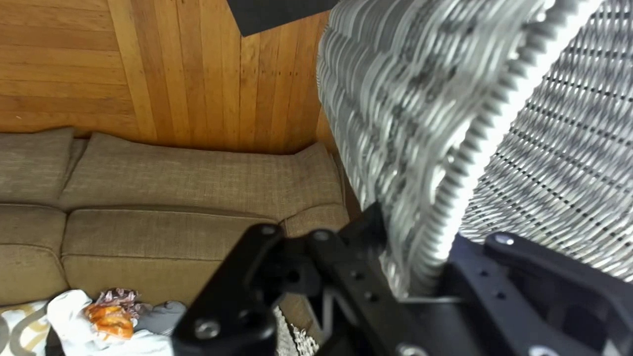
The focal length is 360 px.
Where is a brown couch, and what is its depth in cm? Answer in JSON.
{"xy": [128, 214], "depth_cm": 94.0}
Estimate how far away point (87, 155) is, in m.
1.081
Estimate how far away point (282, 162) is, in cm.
117.4
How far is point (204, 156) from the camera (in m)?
1.137
